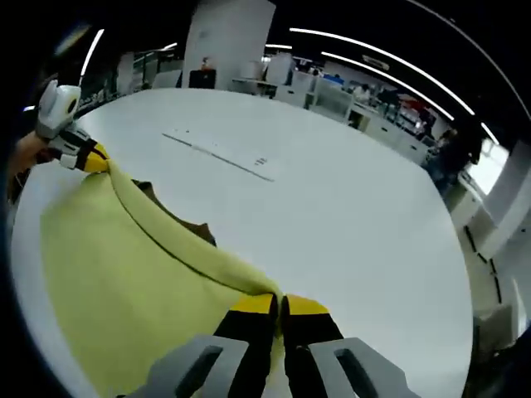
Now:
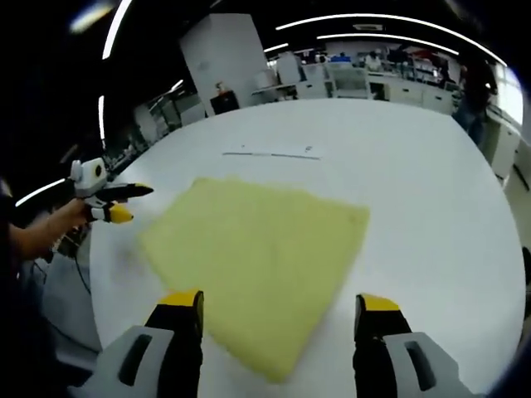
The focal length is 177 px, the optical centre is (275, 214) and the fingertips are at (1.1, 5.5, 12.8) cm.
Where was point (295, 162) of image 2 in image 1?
[234, 176]
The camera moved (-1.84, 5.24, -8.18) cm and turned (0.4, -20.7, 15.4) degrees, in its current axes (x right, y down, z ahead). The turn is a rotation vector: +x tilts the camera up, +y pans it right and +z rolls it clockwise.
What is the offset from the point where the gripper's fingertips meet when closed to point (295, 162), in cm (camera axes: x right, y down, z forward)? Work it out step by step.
In image 1: (234, 176)
Lens distortion: small
With the camera's turn undone = (234, 176) rotated by (-0.4, 20.7, -15.4) degrees = (290, 182)
Disparity in y = 182 - 162 = 20 px
Pixels from centre = 182 - 214 = -32 px
Depth = (focal length * move down - pixels from centre * move ahead) / disparity = (177 * 5.24 - (-32) * (-8.18)) / 20 = (927.48 - 261.76) / 20 = 665.72 / 20 = 33.3 cm
Right of the camera ≈ 3.9 cm
Down from the camera ≈ -10.0 cm
Offset = (right, down, depth) - fingertips = (3.9, -10.0, 33.3) - (1.1, 5.5, 12.8) = (2.8, -15.5, 20.5) cm
Between the fingers? no
